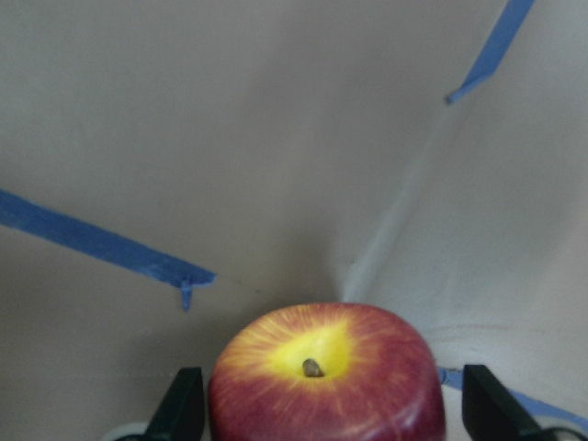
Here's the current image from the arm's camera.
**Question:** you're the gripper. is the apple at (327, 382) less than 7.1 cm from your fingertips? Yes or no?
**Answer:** yes

